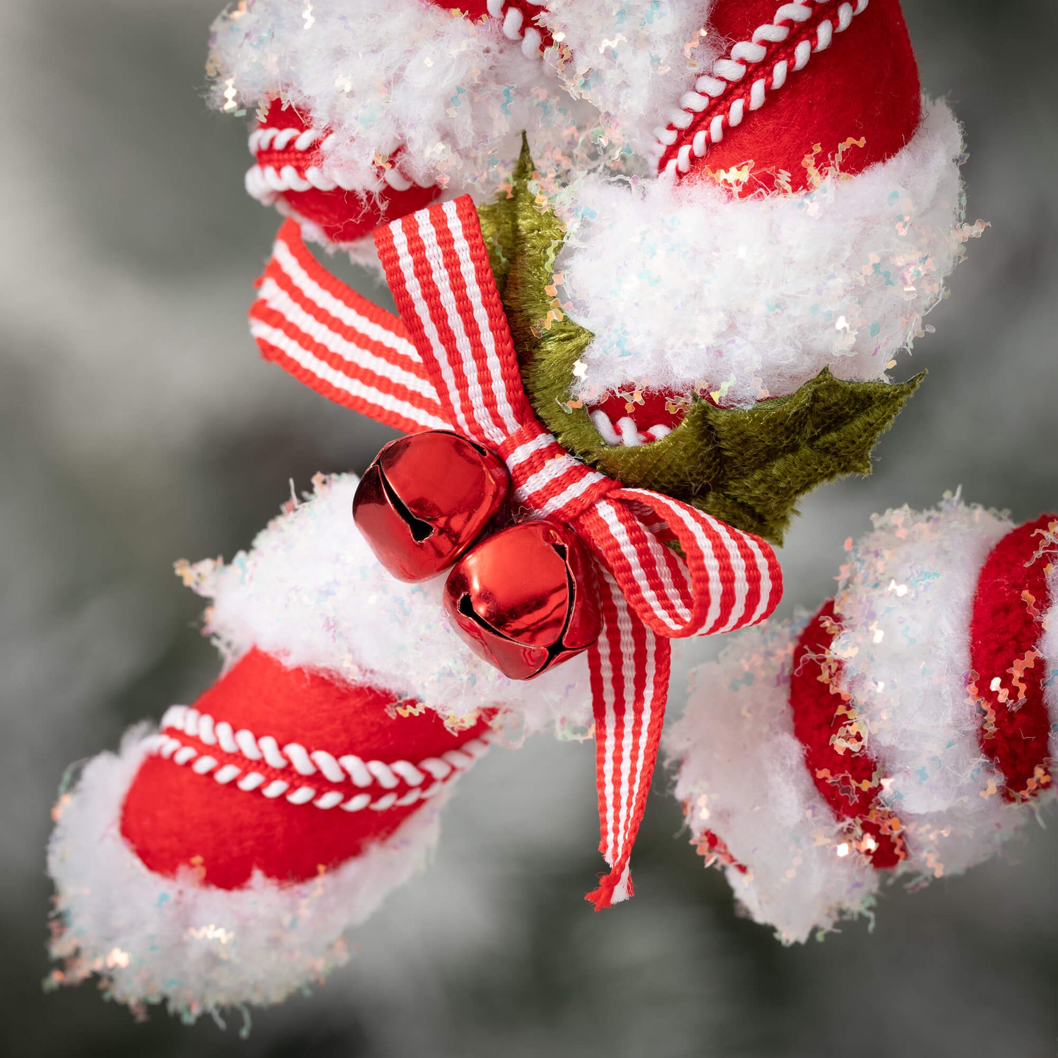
Judging by the image, how wide do you think the red glossy metal bell at column 525, row 598 is? Tell me briefly. Somewhere near 19 mm.
How wide is the green holly leaf at column 707, row 436, so I know how far to open the claw? Tell me briefly. The green holly leaf at column 707, row 436: about 28 mm.
